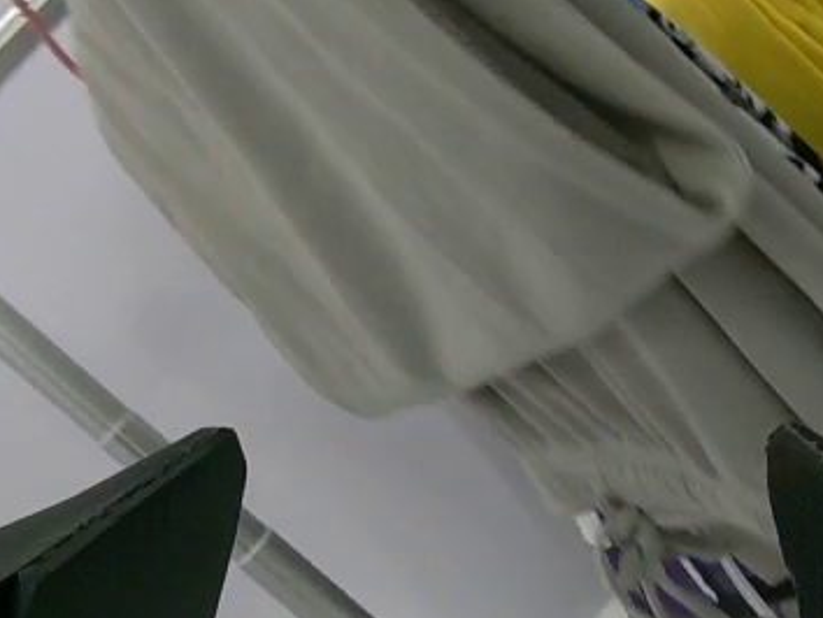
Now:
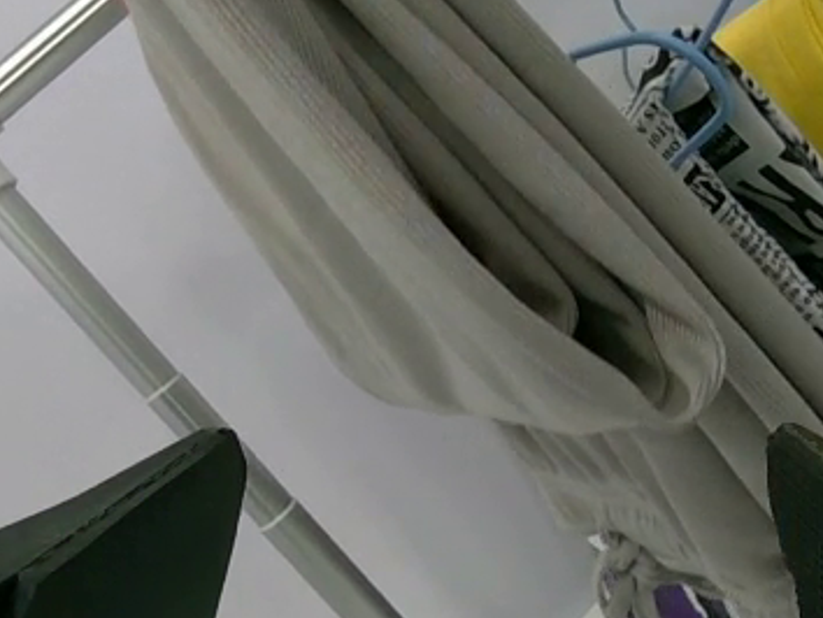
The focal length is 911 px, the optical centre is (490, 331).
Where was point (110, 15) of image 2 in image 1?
[21, 46]
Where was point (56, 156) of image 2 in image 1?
out of view
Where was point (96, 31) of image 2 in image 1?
[7, 65]
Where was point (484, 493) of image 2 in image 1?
[474, 510]
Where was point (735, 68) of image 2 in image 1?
[655, 13]
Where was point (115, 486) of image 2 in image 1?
on the gripper
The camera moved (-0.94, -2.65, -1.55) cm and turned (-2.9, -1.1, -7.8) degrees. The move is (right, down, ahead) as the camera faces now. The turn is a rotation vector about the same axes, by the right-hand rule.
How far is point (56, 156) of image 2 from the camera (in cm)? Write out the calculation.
Same point in image 1: out of view, so can't triangulate
Depth by eye ~ 58.4 cm
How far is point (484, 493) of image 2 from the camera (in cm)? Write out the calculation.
Same point in image 1: (474, 510)
Lens distortion: small
With the camera's turn undone = (474, 510) rotated by (2.9, 1.1, 7.8) degrees = (471, 460)
Shift in y = 460 - 493 = -33 px
Pixels from centre = 460 - 331 = 129 px
Depth = (focal length * move down - pixels from centre * move ahead) / shift = (911 * (-2.65) - 129 * (-1.55)) / (-33) = (-2414.15 - (-199.95)) / (-33) = -2214.2 / (-33) = 67.1 cm
